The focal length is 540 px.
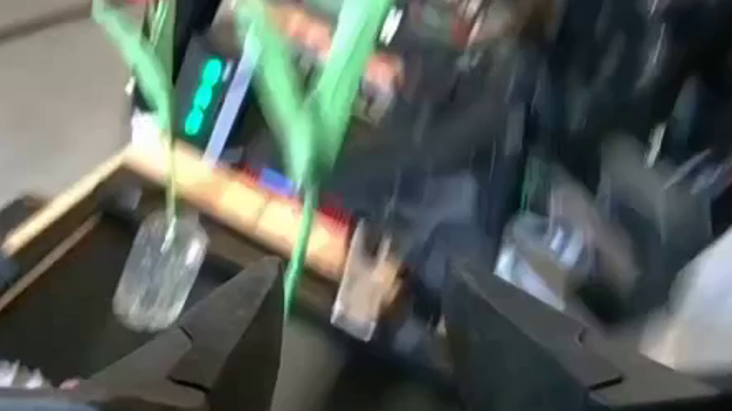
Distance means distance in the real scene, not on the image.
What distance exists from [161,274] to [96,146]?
5.914 feet

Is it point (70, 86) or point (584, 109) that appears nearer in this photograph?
point (584, 109)

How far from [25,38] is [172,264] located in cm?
252.1

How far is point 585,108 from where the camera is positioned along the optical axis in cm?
21.6

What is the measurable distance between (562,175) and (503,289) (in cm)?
14.2

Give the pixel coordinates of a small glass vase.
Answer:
(156, 269)

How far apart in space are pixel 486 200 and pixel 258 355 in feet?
0.53

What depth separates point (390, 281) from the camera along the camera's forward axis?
681 mm

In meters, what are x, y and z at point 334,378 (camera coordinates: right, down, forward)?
(-0.033, 0.176, 0.548)

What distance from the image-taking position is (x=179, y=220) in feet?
1.50

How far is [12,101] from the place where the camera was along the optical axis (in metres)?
1.98

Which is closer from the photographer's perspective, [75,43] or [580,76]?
[580,76]

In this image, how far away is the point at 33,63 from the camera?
224.0 cm

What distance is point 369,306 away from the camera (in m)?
0.63

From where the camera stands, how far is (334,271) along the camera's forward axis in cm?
66.2

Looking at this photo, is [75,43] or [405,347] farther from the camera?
[75,43]

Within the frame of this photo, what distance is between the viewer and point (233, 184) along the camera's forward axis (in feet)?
2.34

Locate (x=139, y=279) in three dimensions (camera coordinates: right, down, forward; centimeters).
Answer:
(-20.4, 6.7, 46.8)
